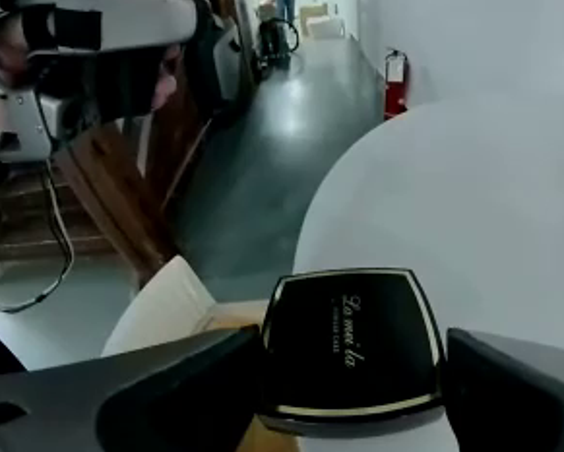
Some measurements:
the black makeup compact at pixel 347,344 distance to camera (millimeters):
89
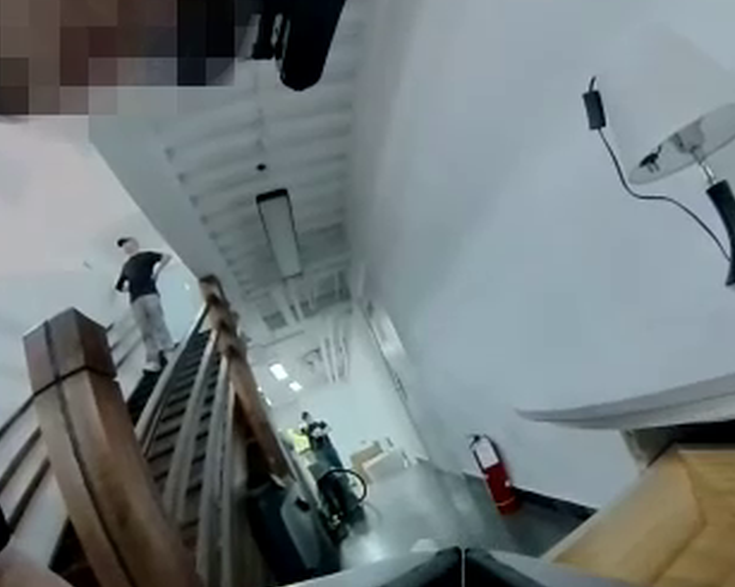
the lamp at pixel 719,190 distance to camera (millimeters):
344
